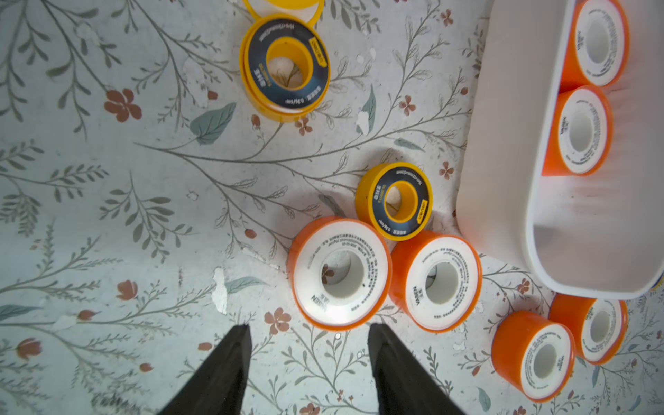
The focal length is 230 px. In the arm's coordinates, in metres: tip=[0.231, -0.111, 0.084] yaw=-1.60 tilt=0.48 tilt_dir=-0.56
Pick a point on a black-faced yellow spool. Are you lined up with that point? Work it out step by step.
Black-faced yellow spool: at (399, 223)
Going straight down, the gripper lands at: (294, 286)
Gap right in the picture ~ 0.081 m
Gap up in the picture ~ 0.032 m
Picture right, in the arm's axes = (cos(yaw), sin(yaw)) = (cos(-1.60), sin(-1.60)) = (-0.029, -1.000)
Picture up, in the arm's axes = (-sin(yaw), cos(yaw)) = (1.000, -0.029)
Move = gap right * picture right + gap up * picture up = 0.081 * (-0.029, -1.000) + 0.032 * (1.000, -0.029) = (0.030, -0.082) m
Target = tip + move = (0.231, -0.111) + (0.030, -0.082) = (0.261, -0.193) m
Distance to move = sqrt(0.030**2 + (-0.082)**2) = 0.087 m
Lined up (within 0.02 m)? 0.087 >= 0.02, so no
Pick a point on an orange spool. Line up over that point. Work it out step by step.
Orange spool: at (533, 343)
Going straight down, the gripper lands at: (294, 286)
Gap right in the picture ~ 0.218 m
Gap up in the picture ~ -0.075 m
Picture right, in the arm's axes = (cos(yaw), sin(yaw)) = (cos(-1.60), sin(-1.60)) = (-0.029, -1.000)
Picture up, in the arm's axes = (-sin(yaw), cos(yaw)) = (1.000, -0.029)
Move = gap right * picture right + gap up * picture up = 0.218 * (-0.029, -1.000) + (-0.075) * (1.000, -0.029) = (-0.081, -0.216) m
Target = tip + move = (0.231, -0.111) + (-0.081, -0.216) = (0.150, -0.327) m
Distance to move = sqrt((-0.081)**2 + (-0.216)**2) = 0.231 m
Lined up already (within 0.02 m)? 0.231 >= 0.02, so no
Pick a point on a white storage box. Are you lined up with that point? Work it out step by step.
White storage box: at (579, 229)
Going straight down, the gripper lands at: (294, 286)
Gap right in the picture ~ 0.288 m
Gap up in the picture ~ 0.018 m
Picture right, in the arm's axes = (cos(yaw), sin(yaw)) = (cos(-1.60), sin(-1.60)) = (-0.029, -1.000)
Picture up, in the arm's axes = (-sin(yaw), cos(yaw)) = (1.000, -0.029)
Move = gap right * picture right + gap up * picture up = 0.288 * (-0.029, -1.000) + 0.018 * (1.000, -0.029) = (0.010, -0.289) m
Target = tip + move = (0.231, -0.111) + (0.010, -0.289) = (0.241, -0.400) m
Distance to move = sqrt(0.010**2 + (-0.289)**2) = 0.289 m
Lined up (within 0.02 m)? 0.289 >= 0.02, so no
